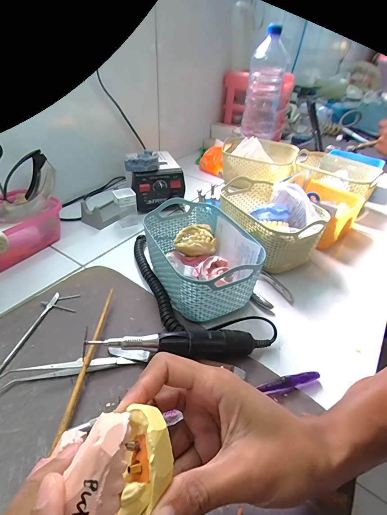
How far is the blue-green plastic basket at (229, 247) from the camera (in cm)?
39.0
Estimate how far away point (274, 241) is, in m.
0.432
